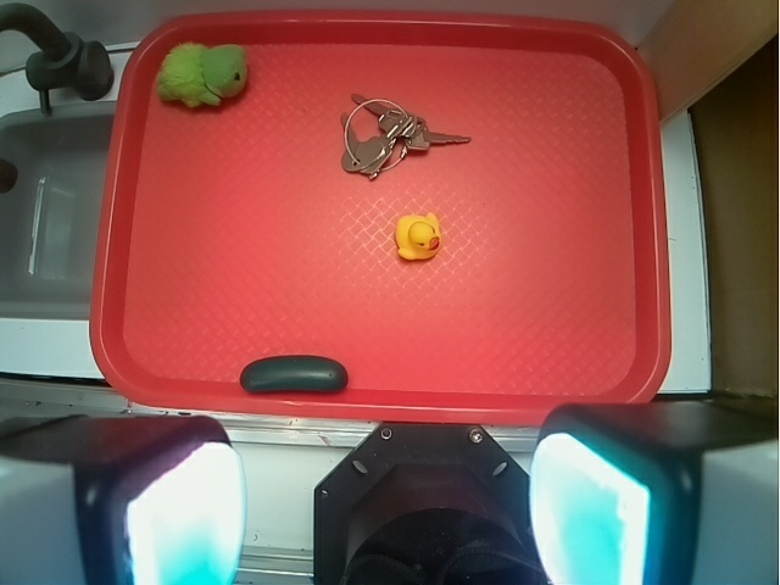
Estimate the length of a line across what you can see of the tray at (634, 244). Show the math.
Actual size ≈ 42.2 cm
Edge pixels: (103, 208), (665, 226)
Size in the image = √((665 - 103)² + (226 - 208)²) = 562 px
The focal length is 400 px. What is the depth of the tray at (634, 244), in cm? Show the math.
Distance = focal length × actual size / size in the image = 400 × 42.2 / 562 = 30.0 cm
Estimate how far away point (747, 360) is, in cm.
26.2
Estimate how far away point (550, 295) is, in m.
0.291
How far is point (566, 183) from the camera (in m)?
0.298
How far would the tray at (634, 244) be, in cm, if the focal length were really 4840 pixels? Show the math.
Distance = focal length × actual size / size in the image = 4840 × 42.2 / 562 = 363.4 cm
